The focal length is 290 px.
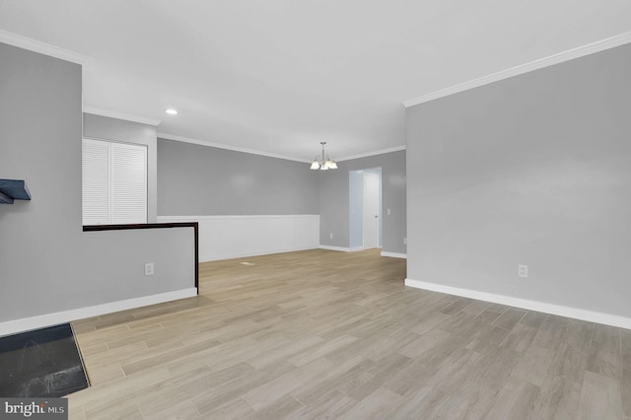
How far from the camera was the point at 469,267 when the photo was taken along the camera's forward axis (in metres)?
3.37

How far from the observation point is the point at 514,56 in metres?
2.79

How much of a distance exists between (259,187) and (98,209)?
11.1 feet

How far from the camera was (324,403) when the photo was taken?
1.51 metres

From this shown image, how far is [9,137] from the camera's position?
2.49 metres

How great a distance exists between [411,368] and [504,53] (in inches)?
114

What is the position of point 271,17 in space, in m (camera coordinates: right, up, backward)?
(-0.34, 1.50, -2.24)

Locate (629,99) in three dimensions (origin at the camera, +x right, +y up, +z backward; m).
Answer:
(2.71, 0.96, -2.49)

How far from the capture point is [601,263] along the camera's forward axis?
8.53ft

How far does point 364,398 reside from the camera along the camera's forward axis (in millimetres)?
1550

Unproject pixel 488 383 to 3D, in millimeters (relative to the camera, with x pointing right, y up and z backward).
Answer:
(1021, -1021, -1707)

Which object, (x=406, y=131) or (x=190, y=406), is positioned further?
(x=406, y=131)

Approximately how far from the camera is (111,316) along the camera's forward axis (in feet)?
9.27

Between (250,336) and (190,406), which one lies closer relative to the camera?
(190,406)

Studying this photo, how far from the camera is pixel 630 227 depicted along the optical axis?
2.48 m

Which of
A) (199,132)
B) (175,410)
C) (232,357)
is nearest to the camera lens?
(175,410)

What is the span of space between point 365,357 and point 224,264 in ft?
13.8

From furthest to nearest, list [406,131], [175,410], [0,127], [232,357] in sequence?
[406,131], [0,127], [232,357], [175,410]

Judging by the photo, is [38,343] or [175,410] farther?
[38,343]

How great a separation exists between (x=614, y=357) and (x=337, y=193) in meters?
6.30

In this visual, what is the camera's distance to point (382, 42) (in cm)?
258

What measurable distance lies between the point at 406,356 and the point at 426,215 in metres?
2.15

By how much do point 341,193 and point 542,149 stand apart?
5203 millimetres
